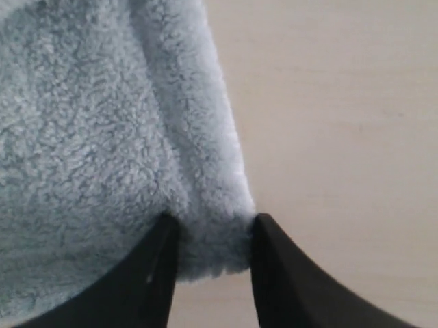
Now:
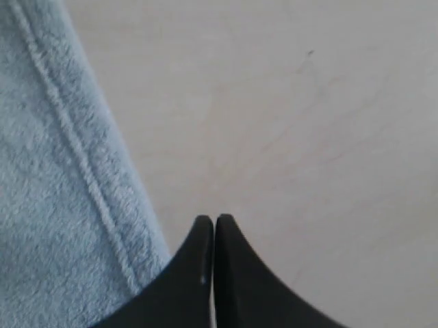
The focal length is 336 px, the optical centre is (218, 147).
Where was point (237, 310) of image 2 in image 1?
on the gripper
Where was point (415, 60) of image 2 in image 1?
out of view
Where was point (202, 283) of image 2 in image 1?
on the gripper
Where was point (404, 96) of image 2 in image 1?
out of view
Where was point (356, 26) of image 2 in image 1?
out of view
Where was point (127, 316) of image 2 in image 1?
on the gripper
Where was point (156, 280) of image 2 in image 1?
on the gripper
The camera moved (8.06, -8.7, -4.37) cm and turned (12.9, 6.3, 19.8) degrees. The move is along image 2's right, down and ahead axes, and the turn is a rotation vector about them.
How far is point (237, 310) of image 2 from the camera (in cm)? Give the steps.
Same point in image 1: it moves with the camera, so can't triangulate
Depth by eye ~ 6.4 cm
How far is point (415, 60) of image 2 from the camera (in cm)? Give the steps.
Same point in image 1: out of view, so can't triangulate
Depth by eye ~ 19.8 cm
